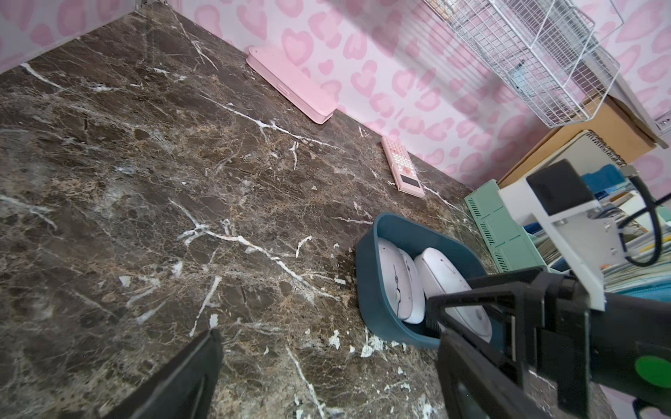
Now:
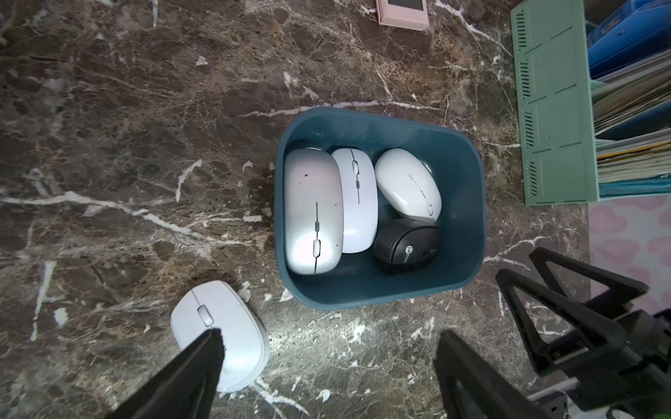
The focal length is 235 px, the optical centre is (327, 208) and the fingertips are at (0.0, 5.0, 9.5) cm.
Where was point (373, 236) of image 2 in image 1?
[424, 311]
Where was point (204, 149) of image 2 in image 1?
[313, 231]
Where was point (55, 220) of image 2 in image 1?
[228, 251]
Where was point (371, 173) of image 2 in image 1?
[413, 264]
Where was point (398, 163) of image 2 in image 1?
[437, 256]
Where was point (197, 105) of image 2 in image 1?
[311, 207]
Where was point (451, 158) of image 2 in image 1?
[464, 263]
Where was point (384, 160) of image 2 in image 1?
[425, 254]
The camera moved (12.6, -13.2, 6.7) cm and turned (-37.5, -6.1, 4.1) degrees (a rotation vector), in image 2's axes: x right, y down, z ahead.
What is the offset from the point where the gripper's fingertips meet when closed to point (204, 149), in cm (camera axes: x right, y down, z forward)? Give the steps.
In image 1: (313, 231)
Lens distortion: small
Corrected for the turn = (313, 231) rotated by (37.5, 6.1, -4.1) degrees = (334, 62)
Parallax in x = 334 − 204 = 130 px
Pixels from centre = 334 − 327 = 7 px
Depth = (focal length × move right − pixels from centre × move ahead) / parallax = (235 × 12.6 − 7 × 6.7) / 130 = (2961 − 46.9) / 130 = 2914.1 / 130 = 22.4 cm
Right of the camera ≈ -11.7 cm
Down from the camera ≈ -5.3 cm
Offset = (right, down, depth) − fingertips = (-11.7, -5.3, 22.4) − (0.0, 5.0, 9.5) = (-11.7, -10.3, 12.9) cm
Between the fingers? no
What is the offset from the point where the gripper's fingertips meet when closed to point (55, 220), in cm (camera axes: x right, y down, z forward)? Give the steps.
In image 1: (228, 251)
Lens distortion: small
Corrected for the turn = (228, 251) rotated by (37.5, 6.1, -4.1) degrees = (247, 96)
Parallax in x = 247 − 55 = 192 px
Pixels from centre = 247 − 327 = -80 px
Depth = (focal length × move right − pixels from centre × move ahead) / parallax = (235 × 12.6 − (-80) × 6.7) / 192 = (2961 − (-536)) / 192 = 3497 / 192 = 18.2 cm
Right of the camera = (x − centre x) × depth / focal length = (55 − 327) × 18.2 / 235 = -21.1 cm
Down from the camera = (y − centre y) × depth / focal length = (220 − 208) × 18.2 / 235 = 0.9 cm
Offset = (right, down, depth) − fingertips = (-21.1, 0.9, 18.2) − (0.0, 5.0, 9.5) = (-21.1, -4.1, 8.7) cm
Between the fingers? no
